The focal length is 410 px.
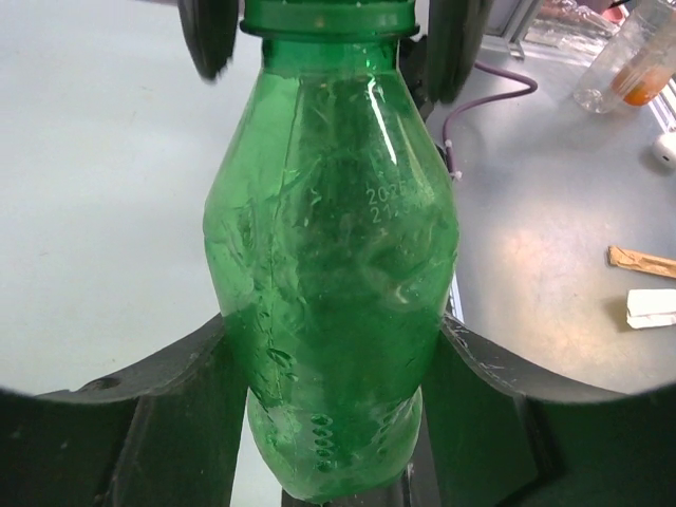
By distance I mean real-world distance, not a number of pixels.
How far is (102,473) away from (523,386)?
0.225ft

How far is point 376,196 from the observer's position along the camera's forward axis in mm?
81

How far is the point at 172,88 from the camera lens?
47.0cm

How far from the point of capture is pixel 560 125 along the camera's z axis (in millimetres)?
571

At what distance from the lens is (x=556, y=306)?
0.417 metres

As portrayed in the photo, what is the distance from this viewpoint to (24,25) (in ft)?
1.559

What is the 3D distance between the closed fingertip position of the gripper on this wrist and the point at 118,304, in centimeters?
26.2

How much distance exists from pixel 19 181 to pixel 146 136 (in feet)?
0.394

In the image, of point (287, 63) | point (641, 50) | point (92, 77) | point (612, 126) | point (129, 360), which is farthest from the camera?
point (612, 126)

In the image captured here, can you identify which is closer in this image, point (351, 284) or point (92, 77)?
point (351, 284)

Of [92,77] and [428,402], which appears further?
[92,77]

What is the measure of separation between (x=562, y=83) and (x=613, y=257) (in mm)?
313

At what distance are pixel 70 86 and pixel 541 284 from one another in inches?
21.55

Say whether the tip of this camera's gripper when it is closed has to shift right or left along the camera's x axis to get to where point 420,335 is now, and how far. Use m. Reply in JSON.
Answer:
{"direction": "right", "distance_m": 0.022}

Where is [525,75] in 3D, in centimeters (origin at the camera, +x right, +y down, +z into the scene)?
(27.8, -27.4, 61.9)

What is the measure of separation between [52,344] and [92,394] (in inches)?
12.16

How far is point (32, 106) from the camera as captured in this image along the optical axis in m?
0.421

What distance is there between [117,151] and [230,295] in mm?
391

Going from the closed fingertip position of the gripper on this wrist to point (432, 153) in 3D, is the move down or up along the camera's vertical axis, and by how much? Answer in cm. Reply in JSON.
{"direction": "up", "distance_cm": 4.0}

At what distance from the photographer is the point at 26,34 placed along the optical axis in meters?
0.469

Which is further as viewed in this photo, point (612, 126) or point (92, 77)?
point (612, 126)

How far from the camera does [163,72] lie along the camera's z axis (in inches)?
18.92

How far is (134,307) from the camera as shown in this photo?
1.111ft

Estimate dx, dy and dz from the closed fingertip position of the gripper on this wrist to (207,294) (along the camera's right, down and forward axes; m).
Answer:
(-0.114, 0.015, 0.207)

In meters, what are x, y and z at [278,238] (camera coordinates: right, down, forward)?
(-0.013, -0.004, 0.082)

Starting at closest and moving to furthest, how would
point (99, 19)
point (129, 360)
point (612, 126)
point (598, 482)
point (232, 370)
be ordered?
point (598, 482)
point (232, 370)
point (129, 360)
point (99, 19)
point (612, 126)

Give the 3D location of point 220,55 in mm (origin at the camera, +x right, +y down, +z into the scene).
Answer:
(-24, -40, 82)
